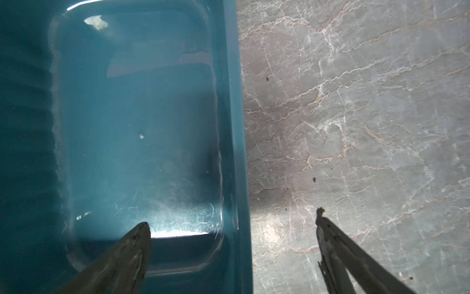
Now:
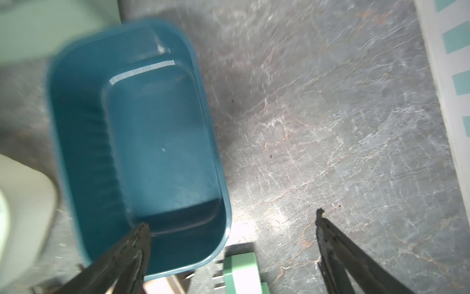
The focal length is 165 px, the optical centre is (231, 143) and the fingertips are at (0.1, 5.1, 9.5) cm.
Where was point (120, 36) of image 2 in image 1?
out of view
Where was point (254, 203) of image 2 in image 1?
[275, 250]
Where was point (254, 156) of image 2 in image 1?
[287, 175]
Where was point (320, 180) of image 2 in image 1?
[387, 231]
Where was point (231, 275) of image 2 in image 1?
out of view
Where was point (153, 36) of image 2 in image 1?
out of view
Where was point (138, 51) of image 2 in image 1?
out of view
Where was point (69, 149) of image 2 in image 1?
out of view
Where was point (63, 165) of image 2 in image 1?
out of view
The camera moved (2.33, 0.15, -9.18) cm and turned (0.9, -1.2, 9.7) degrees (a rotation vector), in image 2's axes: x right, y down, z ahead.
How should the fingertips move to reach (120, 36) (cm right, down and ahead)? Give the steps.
Match in image 1: out of view, so can't triangulate
Estimated depth ~ 18.0 cm
Right of the camera ~ -12.2 cm
Down from the camera ~ -10.9 cm
From the fingertips = (right, down, depth) - fingertips = (-12.2, -10.9, 18.0) - (0.1, 5.1, 9.5) = (-12.3, -16.0, 8.5) cm
Between the fingers? no
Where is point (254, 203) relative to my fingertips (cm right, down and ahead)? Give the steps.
Match in image 1: (275, 250)
Lens distortion: small
With the camera's turn undone = (275, 250) rotated by (-0.9, 1.2, -9.7) degrees = (297, 245)
Disparity in x = 297 - 254 = 43 px
Pixels from centre = 297 - 231 = 66 px
Depth = (focal length * move right - pixels from centre * move ahead) / disparity = (165 * 2.33 - 66 * (-9.18)) / 43 = (384.45 - (-605.88)) / 43 = 990.33 / 43 = 23.0 cm
Right of the camera ~ 3.2 cm
Down from the camera ~ 7.8 cm
From the fingertips = (right, down, depth) - fingertips = (3.2, 7.8, 23.0) - (0.1, 5.1, 9.5) = (3.1, 2.7, 13.5) cm
Between the fingers? no
